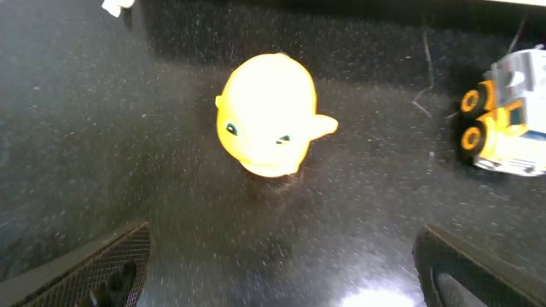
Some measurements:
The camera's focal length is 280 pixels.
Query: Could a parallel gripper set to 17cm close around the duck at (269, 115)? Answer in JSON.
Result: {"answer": true}
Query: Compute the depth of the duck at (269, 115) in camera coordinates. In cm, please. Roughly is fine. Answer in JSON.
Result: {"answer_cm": 15}
